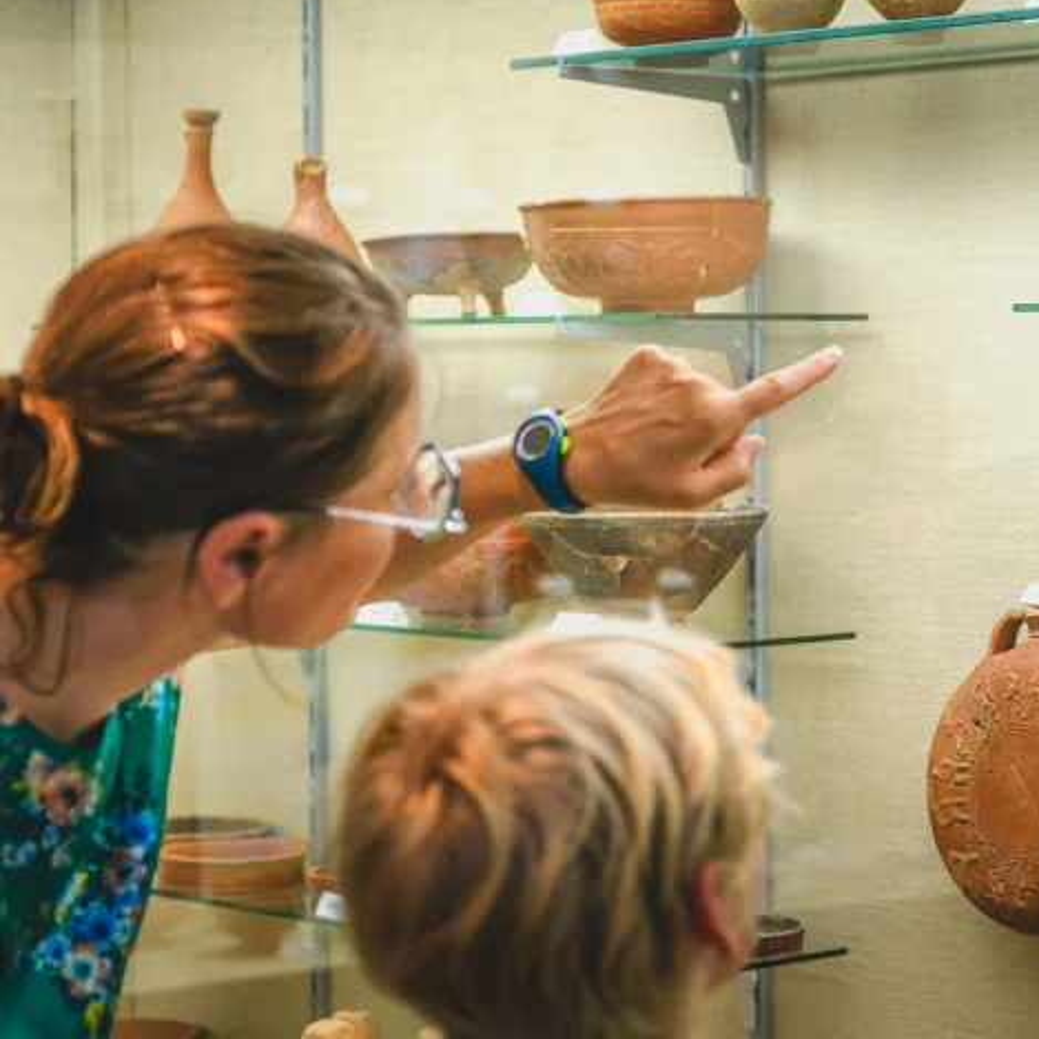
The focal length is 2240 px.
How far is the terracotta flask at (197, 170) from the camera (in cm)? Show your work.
Edges: (187, 108), (198, 224)
Real span ≈ 18.0 cm
Span in pixels = √((198 − 187)² + (224 − 108)²) = 117 px
Depth = focal length × real span / span in pixels = 2240 × 18.0 / 117 = 344.6 cm
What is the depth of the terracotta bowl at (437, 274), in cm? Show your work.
Edges: (371, 264), (532, 264)
Real span ≈ 22.4 cm
Span in pixels = 532 − 371 = 161 px
Depth = focal length × real span / span in pixels = 2240 × 22.4 / 161 = 311.7 cm
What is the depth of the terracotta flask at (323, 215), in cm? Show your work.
Edges: (307, 157), (351, 258)
Real span ≈ 16.3 cm
Span in pixels = √((351 − 307)² + (258 − 157)²) = 110 px
Depth = focal length × real span / span in pixels = 2240 × 16.3 / 110 = 331.9 cm
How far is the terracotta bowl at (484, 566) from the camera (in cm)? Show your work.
Edges: (405, 607), (529, 536)
Real span ≈ 20.0 cm
Span in pixels = √((529 − 405)² + (607 − 536)²) = 143 px
Depth = focal length × real span / span in pixels = 2240 × 20.0 / 143 = 313.3 cm
